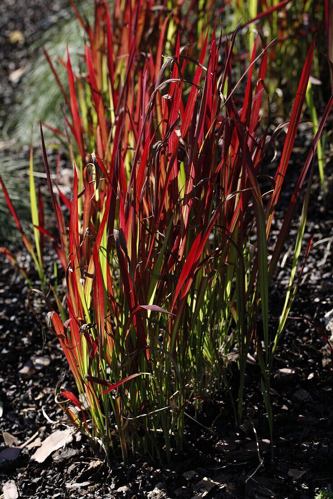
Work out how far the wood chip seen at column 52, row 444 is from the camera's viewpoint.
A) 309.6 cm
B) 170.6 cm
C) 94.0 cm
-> C) 94.0 cm
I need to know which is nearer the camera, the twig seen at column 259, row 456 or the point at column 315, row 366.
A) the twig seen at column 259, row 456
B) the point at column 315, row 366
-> A) the twig seen at column 259, row 456
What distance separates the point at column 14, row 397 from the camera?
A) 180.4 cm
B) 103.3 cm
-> B) 103.3 cm
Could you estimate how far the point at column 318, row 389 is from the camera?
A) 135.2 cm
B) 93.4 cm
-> B) 93.4 cm
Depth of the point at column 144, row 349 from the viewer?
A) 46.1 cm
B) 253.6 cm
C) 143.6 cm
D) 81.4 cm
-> D) 81.4 cm
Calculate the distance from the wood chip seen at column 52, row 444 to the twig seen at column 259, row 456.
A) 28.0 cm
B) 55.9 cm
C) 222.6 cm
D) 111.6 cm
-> A) 28.0 cm
